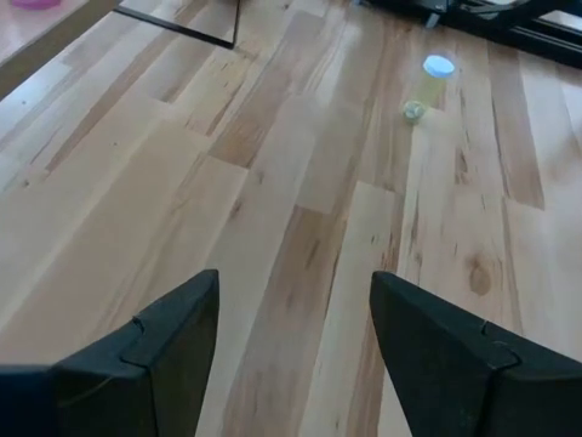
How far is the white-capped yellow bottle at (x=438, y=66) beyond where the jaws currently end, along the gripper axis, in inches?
11.1 in.
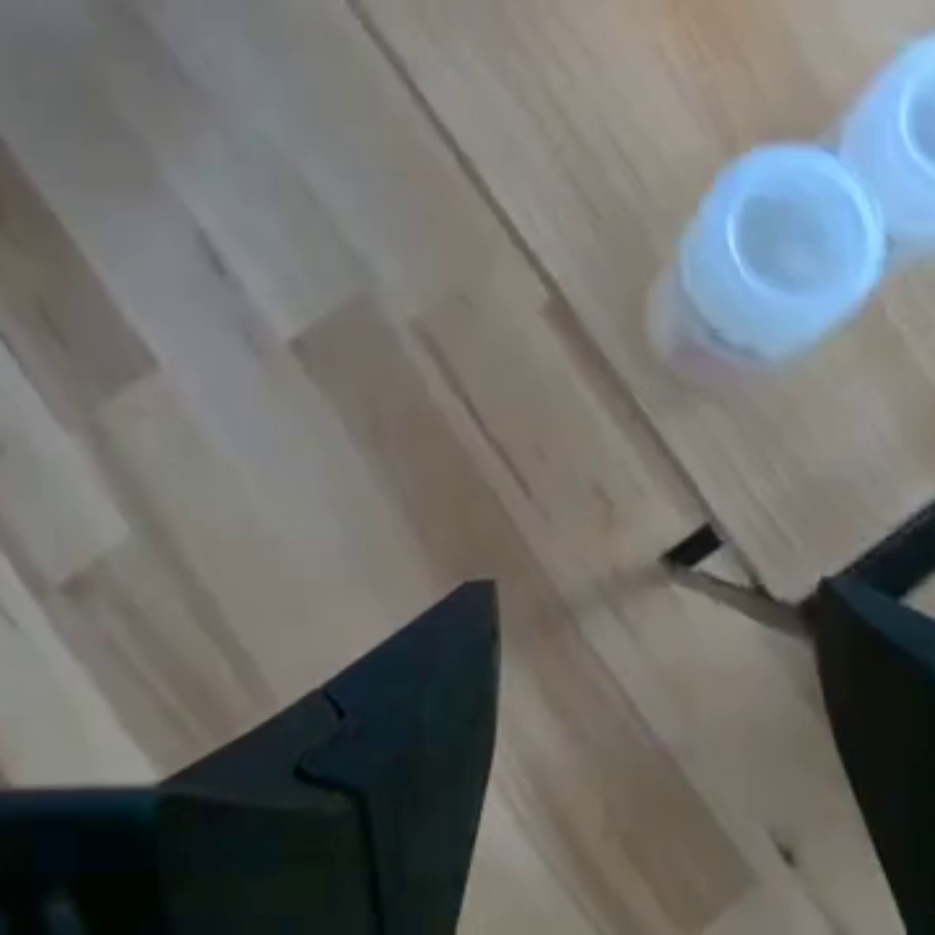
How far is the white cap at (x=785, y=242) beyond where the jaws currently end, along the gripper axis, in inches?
2.2 in.
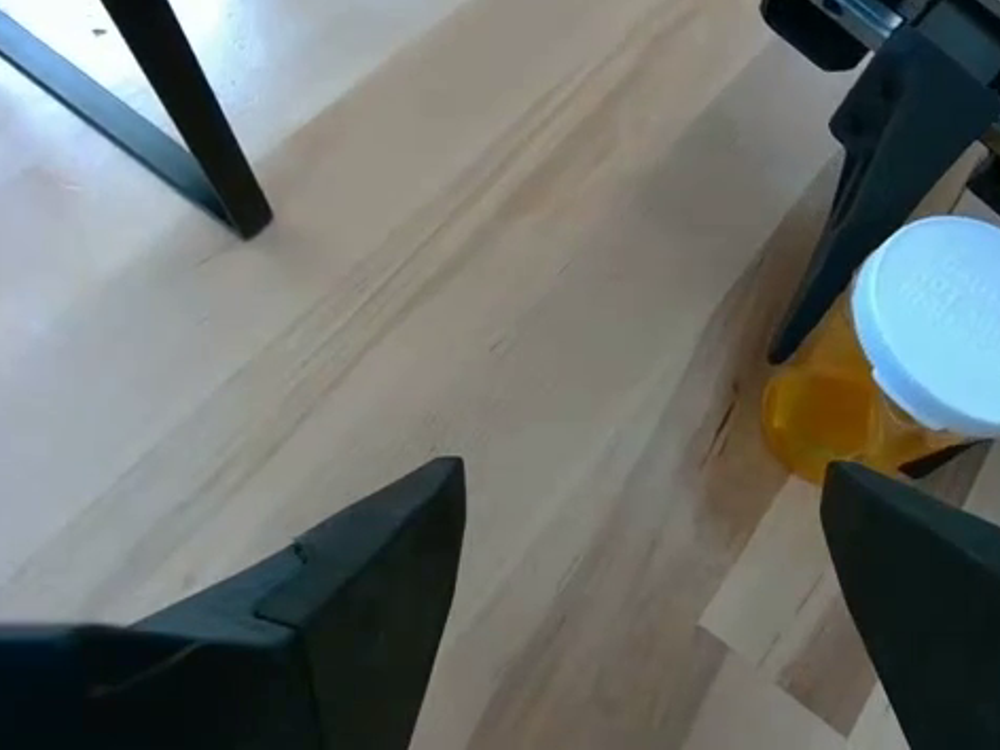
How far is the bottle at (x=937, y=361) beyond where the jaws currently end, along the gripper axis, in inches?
0.8 in.
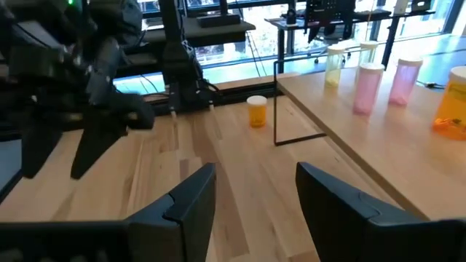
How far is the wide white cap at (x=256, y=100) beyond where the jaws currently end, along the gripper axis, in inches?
17.3 in.
